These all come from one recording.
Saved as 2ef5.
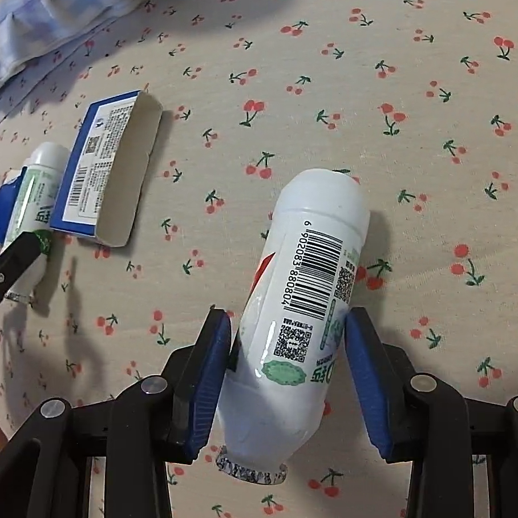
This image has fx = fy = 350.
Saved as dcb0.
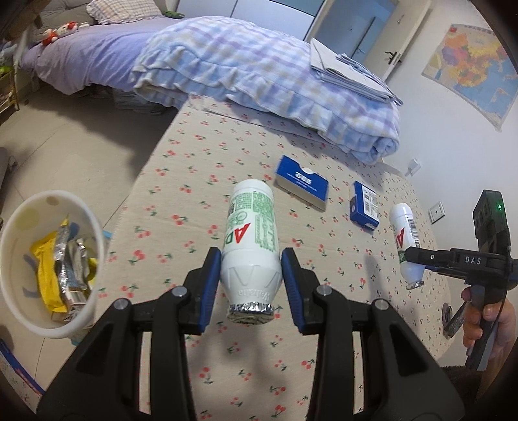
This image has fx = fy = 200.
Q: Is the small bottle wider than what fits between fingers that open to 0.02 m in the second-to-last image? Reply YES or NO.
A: YES
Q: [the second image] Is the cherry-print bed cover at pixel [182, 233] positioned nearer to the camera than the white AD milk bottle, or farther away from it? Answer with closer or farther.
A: farther
